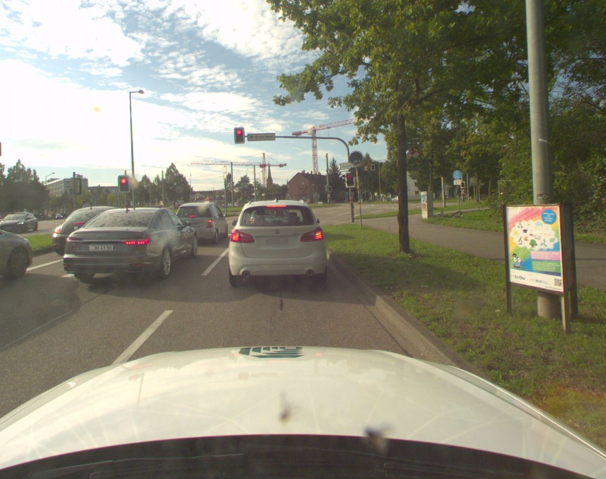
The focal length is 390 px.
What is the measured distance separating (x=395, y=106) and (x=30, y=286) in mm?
7694

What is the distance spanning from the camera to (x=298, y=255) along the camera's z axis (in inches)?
263

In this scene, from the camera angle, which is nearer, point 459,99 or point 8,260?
point 8,260

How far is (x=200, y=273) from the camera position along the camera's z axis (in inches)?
335

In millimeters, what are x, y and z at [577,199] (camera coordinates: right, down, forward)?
(7316, -1122, 11179)

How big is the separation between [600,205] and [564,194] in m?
2.46

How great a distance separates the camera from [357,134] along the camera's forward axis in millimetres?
10217

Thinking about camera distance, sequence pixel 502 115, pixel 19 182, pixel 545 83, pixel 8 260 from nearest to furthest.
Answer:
1. pixel 545 83
2. pixel 8 260
3. pixel 502 115
4. pixel 19 182

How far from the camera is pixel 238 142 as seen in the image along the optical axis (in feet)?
75.8

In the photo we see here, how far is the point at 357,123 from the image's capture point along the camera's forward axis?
1075 cm

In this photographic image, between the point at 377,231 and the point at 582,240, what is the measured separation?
21.1 feet

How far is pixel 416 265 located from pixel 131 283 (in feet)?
17.8

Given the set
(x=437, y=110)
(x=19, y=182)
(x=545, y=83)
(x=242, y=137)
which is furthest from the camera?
(x=19, y=182)

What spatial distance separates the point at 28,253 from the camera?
27.0 ft

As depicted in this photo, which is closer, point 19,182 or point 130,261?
point 130,261

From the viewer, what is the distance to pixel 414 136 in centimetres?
3224

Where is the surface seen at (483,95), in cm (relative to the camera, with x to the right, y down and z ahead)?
(365, -291, 804)

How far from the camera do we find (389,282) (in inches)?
252

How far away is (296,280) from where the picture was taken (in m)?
7.20

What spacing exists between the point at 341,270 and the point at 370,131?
3.86 meters

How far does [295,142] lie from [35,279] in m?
18.2

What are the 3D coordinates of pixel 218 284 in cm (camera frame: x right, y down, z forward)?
(-148, 75, 663)
